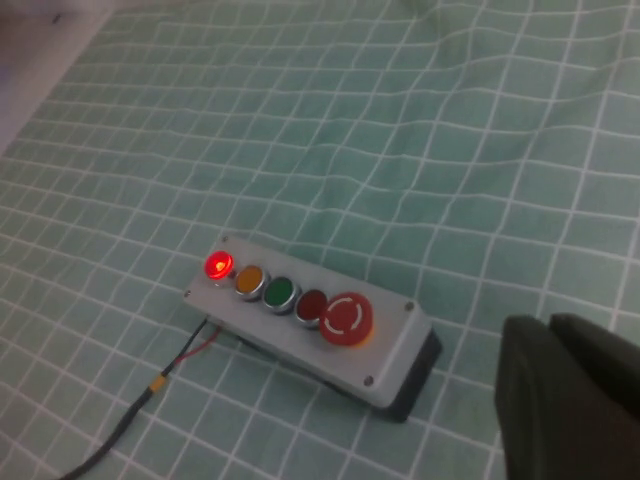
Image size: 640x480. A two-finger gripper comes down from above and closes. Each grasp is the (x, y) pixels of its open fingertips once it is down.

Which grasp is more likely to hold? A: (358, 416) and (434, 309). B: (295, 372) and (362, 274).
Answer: B

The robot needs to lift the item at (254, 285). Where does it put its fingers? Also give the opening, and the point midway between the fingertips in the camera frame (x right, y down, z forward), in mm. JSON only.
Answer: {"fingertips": [[265, 358], [326, 265]], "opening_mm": 90, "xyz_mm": [-12, 51, 478]}

